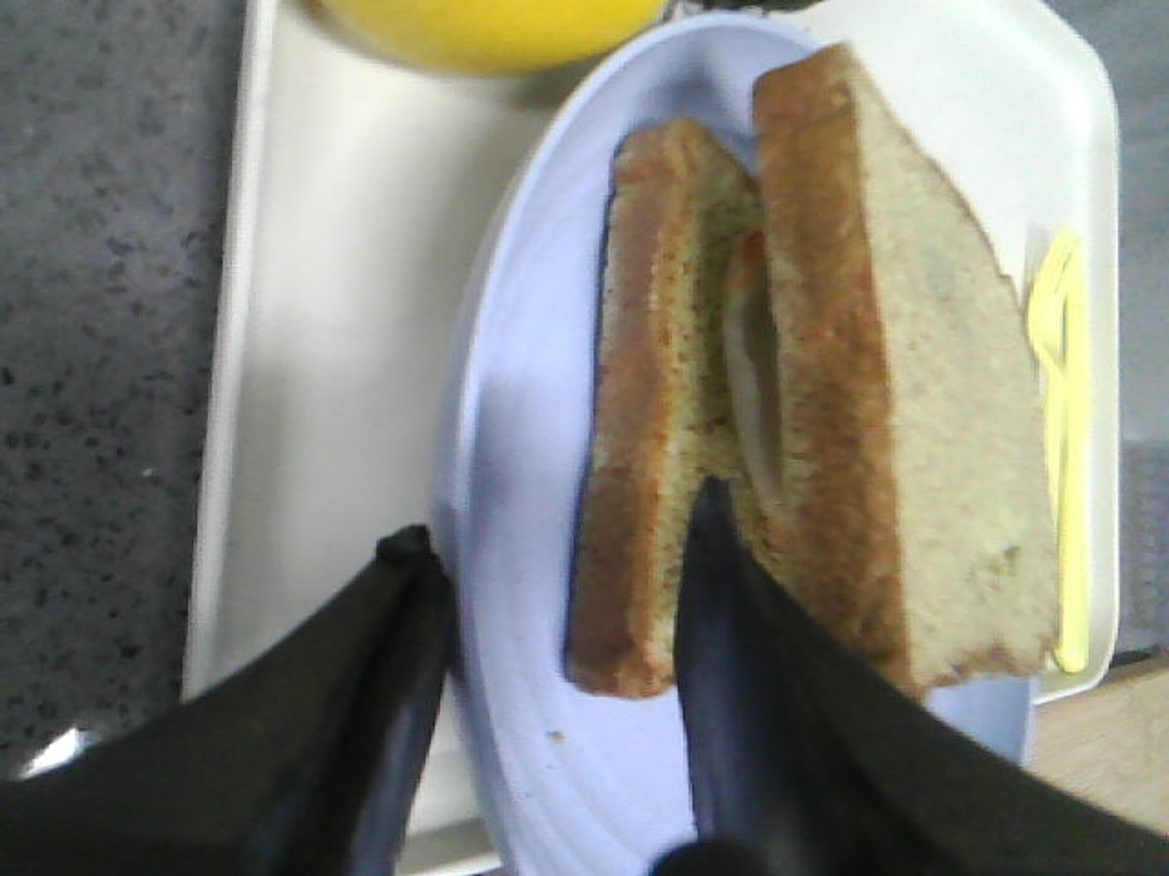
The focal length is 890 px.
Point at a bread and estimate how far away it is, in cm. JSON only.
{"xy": [684, 205], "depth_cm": 17.6}
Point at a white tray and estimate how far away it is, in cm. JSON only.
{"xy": [375, 165], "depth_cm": 17.9}
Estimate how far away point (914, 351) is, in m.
0.16
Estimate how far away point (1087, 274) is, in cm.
40.4
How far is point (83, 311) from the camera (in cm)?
14.6
